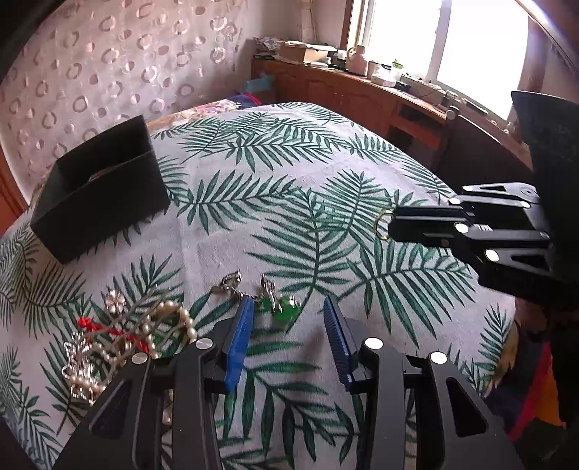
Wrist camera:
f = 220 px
(1) Work out how far the spot at (400,88) is from the camera's viewpoint. Roughly is fine.
Solution: 41 in
(2) Work out how far the spot at (143,110) is from the camera's viewpoint. Roughly is fine.
Solution: 53 in
(3) Work out how far the spot at (338,416) is from the camera's viewpoint. Roughly is fine.
Solution: 4 in
(4) Work out how far the spot at (308,380) is from the camera's viewpoint. Roughly is fine.
Solution: 4 in
(5) Work out how far the spot at (350,369) is from the camera's viewpoint. Roughly is fine.
Solution: 3 in
(6) Work out how far the spot at (342,416) is from the camera's viewpoint. Roughly is fine.
Solution: 4 in
(7) please estimate depth for the spot at (338,216)
Roughly is fine.
Solution: 7 in
